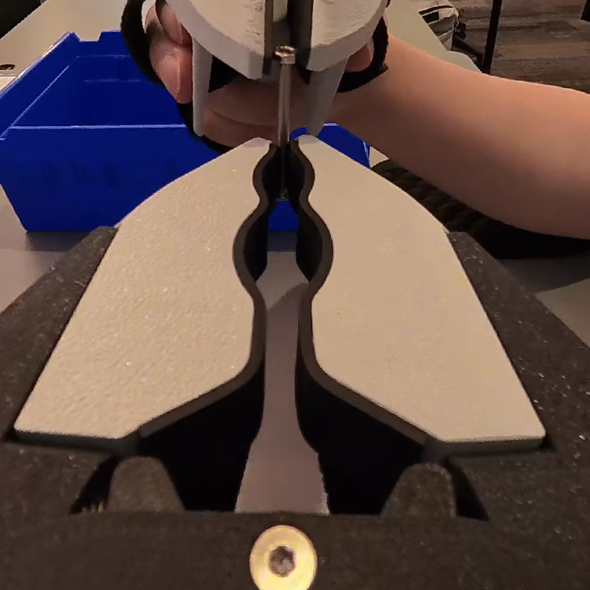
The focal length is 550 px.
Would you say the surface at (577,223) lies more than 80 cm from where the camera is? Reply YES or NO.
NO
Roughly how much farther back than the surface at (116,377) is the surface at (548,249)? Use cm.
32.0
Can you estimate how far the surface at (275,563) is from the surface at (70,316)? Use cm.
4.3
How far is the surface at (554,355) from me, looking through this camera? Use cm.
7.8
Assess if the surface at (275,563) is at a larger distance from the camera than the surface at (70,316). Reply YES or NO.
NO
Can you tell how far the surface at (201,344) is from the camera? Use cm.
7.7
